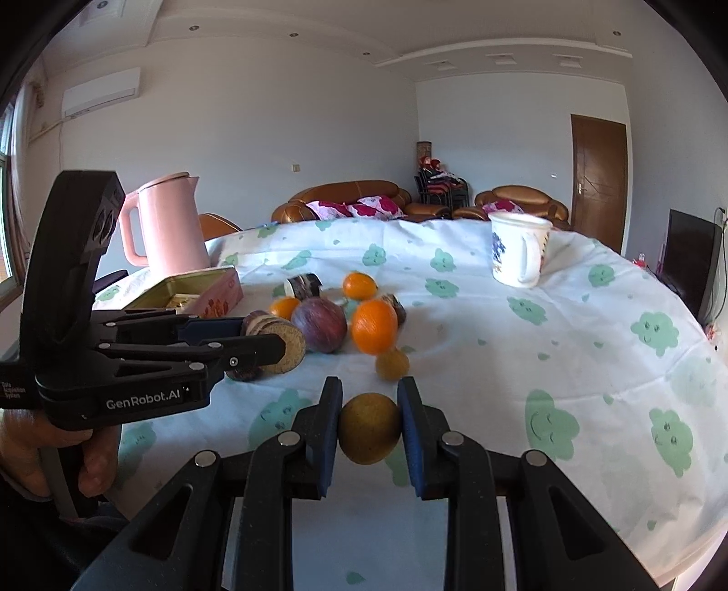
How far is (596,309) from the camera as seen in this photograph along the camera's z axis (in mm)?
258

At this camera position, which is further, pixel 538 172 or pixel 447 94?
pixel 447 94

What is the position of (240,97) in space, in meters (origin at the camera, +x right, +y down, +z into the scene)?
(-1.304, -2.208, 1.993)

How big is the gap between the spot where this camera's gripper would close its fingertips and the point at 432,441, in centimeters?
5.9

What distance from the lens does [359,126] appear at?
10.535 feet

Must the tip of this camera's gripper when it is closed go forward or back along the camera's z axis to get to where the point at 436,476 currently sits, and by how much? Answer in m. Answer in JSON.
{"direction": "back", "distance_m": 0.067}

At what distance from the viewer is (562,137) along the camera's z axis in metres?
2.615

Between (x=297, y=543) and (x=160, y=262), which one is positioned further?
(x=160, y=262)

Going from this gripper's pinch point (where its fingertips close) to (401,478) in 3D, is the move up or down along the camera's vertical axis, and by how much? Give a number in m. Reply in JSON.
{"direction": "down", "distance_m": 0.057}

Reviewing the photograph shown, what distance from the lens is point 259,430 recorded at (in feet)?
0.566

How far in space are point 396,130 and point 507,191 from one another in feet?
6.403

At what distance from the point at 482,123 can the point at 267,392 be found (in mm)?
4683

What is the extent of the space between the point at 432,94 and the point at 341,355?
5.125 meters

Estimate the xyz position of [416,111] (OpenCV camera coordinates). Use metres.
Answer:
(0.851, -3.502, 3.875)

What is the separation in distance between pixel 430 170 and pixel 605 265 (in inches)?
165.63

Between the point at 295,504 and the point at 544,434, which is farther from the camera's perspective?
the point at 544,434

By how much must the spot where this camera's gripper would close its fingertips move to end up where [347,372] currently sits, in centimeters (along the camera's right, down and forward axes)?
(-1.8, 1.2, 9.8)

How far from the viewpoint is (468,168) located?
149.85 inches

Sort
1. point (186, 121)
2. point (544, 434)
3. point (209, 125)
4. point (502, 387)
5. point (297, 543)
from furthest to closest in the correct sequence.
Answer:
point (209, 125), point (186, 121), point (502, 387), point (544, 434), point (297, 543)

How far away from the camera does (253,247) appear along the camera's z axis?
559mm

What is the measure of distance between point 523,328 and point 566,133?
430.1 centimetres

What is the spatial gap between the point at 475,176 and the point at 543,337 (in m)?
4.414

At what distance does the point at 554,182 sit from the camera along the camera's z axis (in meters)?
3.002

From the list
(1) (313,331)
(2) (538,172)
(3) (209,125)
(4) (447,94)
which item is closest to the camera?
(1) (313,331)

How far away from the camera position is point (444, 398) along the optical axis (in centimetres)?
19.2

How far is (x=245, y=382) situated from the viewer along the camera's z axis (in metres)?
0.219

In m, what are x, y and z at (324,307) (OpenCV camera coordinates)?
(-0.037, -0.005, 0.237)
